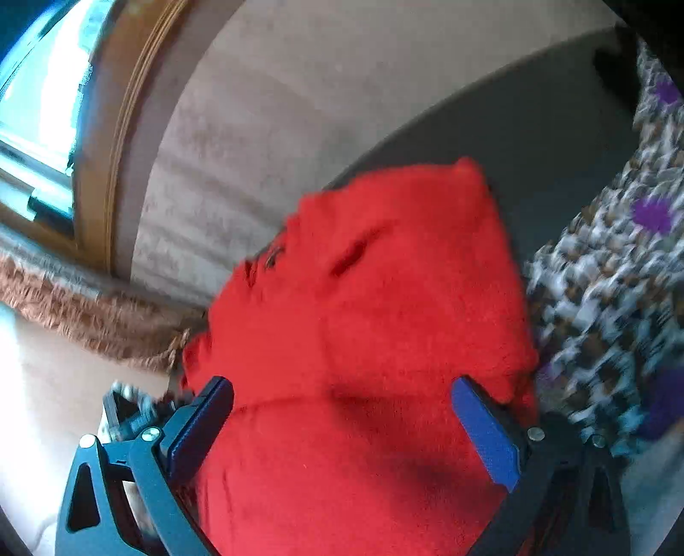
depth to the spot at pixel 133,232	41 cm.
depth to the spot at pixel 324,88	23 cm.
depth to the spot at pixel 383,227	18 cm.
